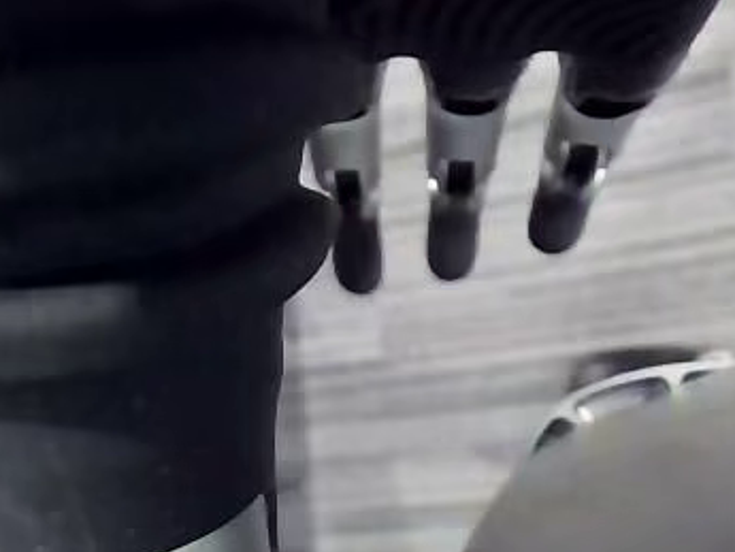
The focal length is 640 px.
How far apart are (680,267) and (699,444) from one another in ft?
1.271

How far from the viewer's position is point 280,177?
0.063 meters

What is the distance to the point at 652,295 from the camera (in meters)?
0.528

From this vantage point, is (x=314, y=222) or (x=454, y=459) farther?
(x=454, y=459)

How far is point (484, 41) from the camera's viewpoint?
0.089m

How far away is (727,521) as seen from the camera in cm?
14.3

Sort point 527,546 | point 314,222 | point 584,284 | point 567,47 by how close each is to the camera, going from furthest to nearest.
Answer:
point 584,284 > point 527,546 > point 567,47 > point 314,222

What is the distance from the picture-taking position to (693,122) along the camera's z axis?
54.1cm

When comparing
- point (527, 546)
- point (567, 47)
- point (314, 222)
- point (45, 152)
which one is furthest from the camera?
point (527, 546)

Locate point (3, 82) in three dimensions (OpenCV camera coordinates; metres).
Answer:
(-0.022, -0.012, 0.044)

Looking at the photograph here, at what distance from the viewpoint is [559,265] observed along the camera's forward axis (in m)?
0.560

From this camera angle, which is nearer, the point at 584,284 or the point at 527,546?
the point at 527,546

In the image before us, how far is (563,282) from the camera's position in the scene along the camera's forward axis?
0.556m

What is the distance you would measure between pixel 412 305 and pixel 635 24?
1.703 feet

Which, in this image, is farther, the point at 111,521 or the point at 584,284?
the point at 584,284

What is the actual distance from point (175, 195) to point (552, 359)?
531mm

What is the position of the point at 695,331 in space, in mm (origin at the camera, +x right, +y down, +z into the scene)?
(269, 44, 511)

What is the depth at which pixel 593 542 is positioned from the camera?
0.488 feet

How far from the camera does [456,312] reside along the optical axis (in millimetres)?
588

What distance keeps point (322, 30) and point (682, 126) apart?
0.564 meters

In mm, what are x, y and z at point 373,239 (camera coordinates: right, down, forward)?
(1, -8, 152)

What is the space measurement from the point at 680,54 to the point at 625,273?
46.8 cm

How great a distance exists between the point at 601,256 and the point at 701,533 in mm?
432
